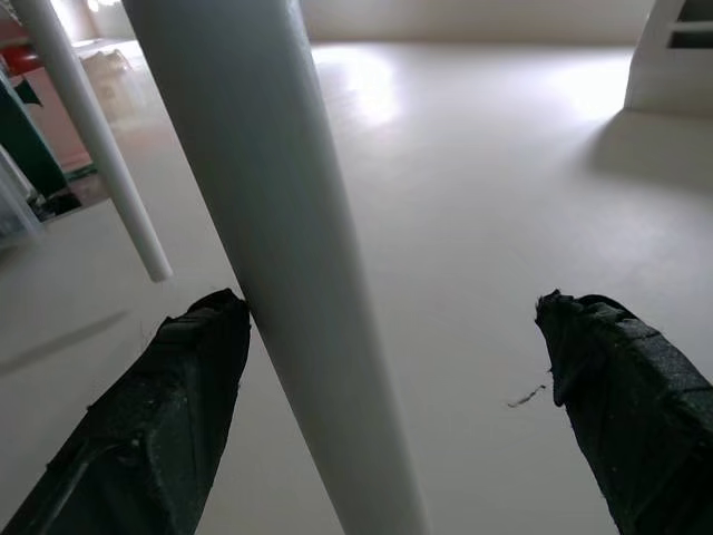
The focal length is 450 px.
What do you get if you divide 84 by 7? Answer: 84 divided by 7 is 12.
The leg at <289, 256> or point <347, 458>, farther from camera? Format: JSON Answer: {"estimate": "point <347, 458>"}
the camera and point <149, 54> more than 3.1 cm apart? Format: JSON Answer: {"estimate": true}
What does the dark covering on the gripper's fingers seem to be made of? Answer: Black tape or rubber
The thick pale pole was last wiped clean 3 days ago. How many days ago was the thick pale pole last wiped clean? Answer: It was last wiped clean 3 days ago.
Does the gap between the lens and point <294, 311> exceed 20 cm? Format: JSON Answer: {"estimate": false}
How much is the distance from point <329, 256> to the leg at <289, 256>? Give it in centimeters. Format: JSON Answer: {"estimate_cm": 0.7}
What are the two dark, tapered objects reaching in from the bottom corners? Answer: Gripper fingers
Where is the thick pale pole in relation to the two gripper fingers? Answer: The thick pole is between the two gripper fingers, right beside the left one.
